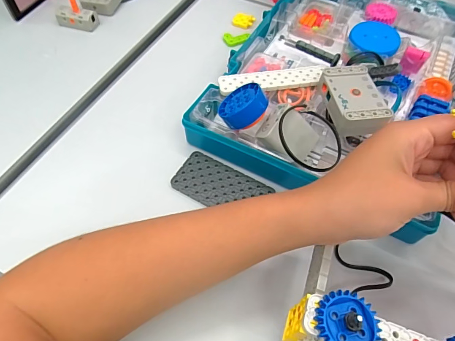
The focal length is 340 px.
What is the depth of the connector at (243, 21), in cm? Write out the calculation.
Edges: (232, 18), (253, 23)
Physical size: about 3.2 cm
Size in the image = sqrt((253 - 232)^2 + (23 - 18)^2) = 22 px
Distance from the camera = focal length * physical size / size in the image = 340 * 3.2 / 22 = 49.5 cm
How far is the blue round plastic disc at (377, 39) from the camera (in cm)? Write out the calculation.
Edges: (349, 32), (400, 44)
Physical size: about 6.6 cm
Size in the image = sqrt((400 - 349)^2 + (44 - 32)^2) = 52 px
Distance from the camera = focal length * physical size / size in the image = 340 * 6.6 / 52 = 43.2 cm
